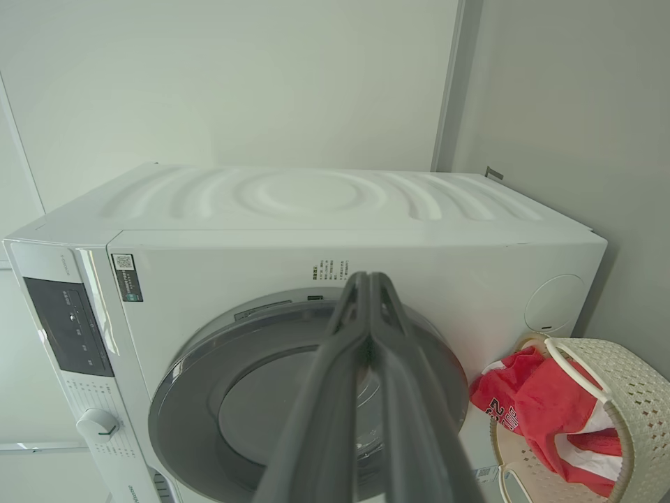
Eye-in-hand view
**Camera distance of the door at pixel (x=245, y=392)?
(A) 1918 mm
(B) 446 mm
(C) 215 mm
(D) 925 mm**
B

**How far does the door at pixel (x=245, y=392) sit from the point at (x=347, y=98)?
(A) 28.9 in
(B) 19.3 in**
A

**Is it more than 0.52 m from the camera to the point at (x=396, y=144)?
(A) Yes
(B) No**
A

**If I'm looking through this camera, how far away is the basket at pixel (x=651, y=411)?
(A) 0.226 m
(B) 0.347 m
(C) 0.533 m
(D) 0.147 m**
B

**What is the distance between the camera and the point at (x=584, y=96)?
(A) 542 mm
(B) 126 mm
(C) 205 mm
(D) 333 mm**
A

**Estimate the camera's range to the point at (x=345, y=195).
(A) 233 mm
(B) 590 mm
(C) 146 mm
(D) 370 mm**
B

